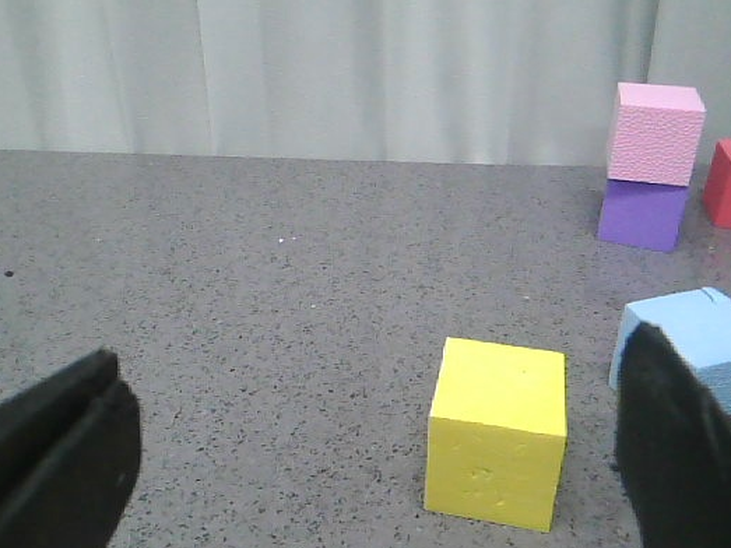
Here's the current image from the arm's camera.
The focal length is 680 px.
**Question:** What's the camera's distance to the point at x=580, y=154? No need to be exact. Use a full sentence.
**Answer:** The point at x=580, y=154 has a depth from the camera of 71 cm.

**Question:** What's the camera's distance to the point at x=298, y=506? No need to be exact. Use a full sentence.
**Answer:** The point at x=298, y=506 has a depth from the camera of 34 cm.

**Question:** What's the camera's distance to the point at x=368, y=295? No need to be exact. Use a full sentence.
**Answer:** The point at x=368, y=295 has a depth from the camera of 50 cm.

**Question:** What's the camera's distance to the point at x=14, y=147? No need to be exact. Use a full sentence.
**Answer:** The point at x=14, y=147 has a depth from the camera of 76 cm.

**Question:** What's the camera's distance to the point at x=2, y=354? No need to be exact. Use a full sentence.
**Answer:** The point at x=2, y=354 has a depth from the camera of 45 cm.

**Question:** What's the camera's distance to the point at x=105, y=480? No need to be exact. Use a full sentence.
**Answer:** The point at x=105, y=480 has a depth from the camera of 9 cm.

